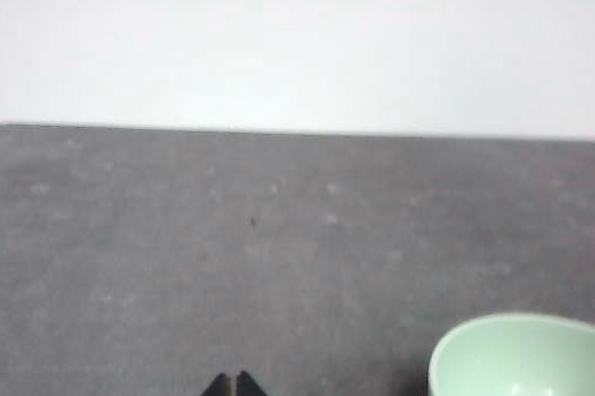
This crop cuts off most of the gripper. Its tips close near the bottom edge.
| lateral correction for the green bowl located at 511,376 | right |
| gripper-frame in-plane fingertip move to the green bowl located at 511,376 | right: 146 mm and down: 84 mm |
